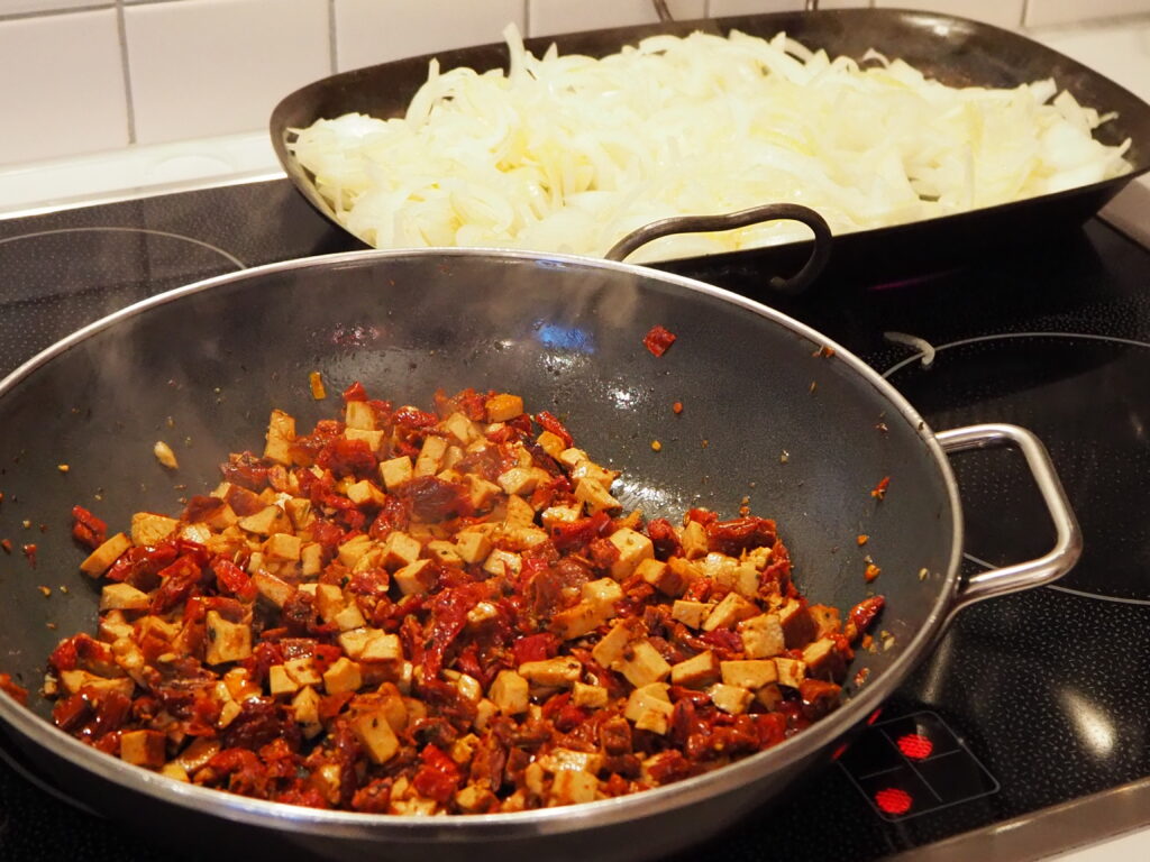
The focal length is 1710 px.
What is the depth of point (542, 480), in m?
0.788
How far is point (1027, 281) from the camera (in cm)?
96.2
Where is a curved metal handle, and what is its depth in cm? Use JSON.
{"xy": [741, 222], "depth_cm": 79.9}
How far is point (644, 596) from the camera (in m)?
0.732
